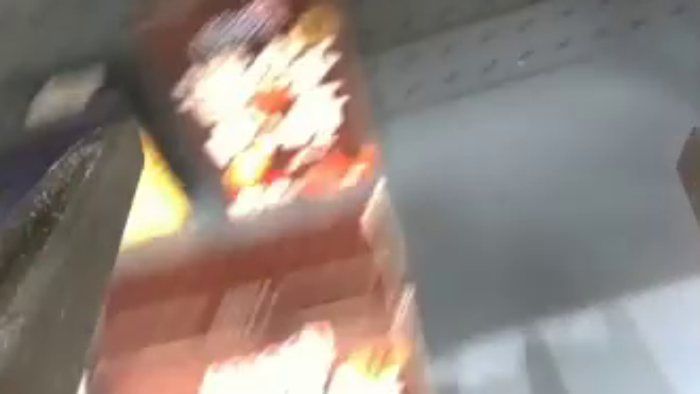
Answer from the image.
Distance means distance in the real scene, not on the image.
Query: Let me check the distance from pixel x=240, y=335 to pixel x=588, y=83.
Result: 0.314m.
Query: Let me check the distance from pixel x=686, y=306 to pixel x=49, y=22.
Result: 0.336m.
Query: Let me check the distance from pixel x=331, y=119 to pixel x=669, y=200.
Result: 0.182m.
Query: Which is closer: pixel x=686, y=306, pixel x=136, y=367?
Result: Pixel x=136, y=367.
Query: Is it the case that pixel x=49, y=22 is closer to the camera than pixel x=588, y=83? Answer yes or no.
Result: Yes.
Query: From the camera, how far is pixel x=331, y=119?
Result: 0.373m.
